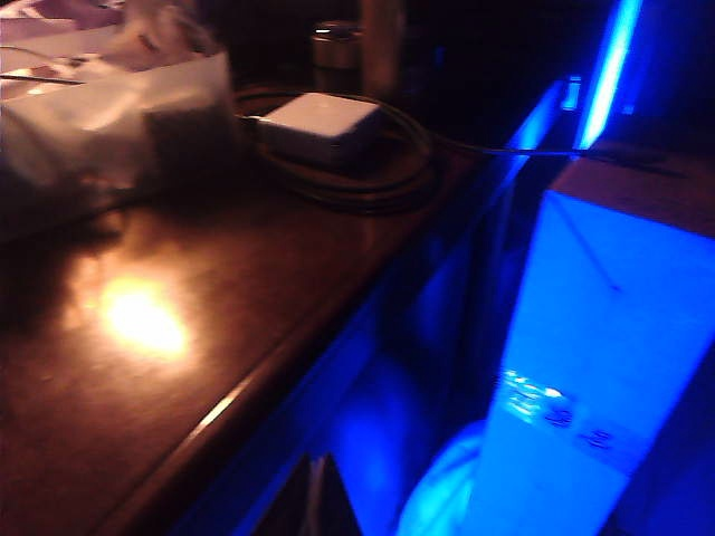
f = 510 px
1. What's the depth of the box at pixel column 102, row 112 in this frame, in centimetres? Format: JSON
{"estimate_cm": 32.9}
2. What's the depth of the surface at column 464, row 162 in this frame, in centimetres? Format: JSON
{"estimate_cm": 41.4}
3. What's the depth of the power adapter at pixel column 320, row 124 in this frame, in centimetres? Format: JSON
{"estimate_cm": 40.7}
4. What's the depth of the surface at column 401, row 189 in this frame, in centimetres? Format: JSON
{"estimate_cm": 37.6}
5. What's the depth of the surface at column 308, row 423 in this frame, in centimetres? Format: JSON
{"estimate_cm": 26.8}
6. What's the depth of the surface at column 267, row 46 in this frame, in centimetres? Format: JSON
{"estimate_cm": 59.3}
